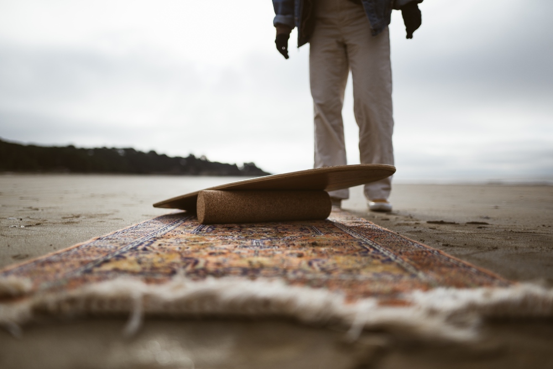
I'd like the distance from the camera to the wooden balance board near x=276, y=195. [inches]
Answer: ~46.0 in.
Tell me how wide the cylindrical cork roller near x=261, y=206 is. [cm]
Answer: ~9.4 cm.
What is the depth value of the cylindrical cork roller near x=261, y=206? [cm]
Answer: ~113.2 cm.
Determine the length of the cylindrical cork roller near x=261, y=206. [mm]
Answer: ~424 mm.
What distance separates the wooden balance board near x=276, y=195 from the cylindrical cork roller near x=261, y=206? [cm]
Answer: ~6.8 cm.
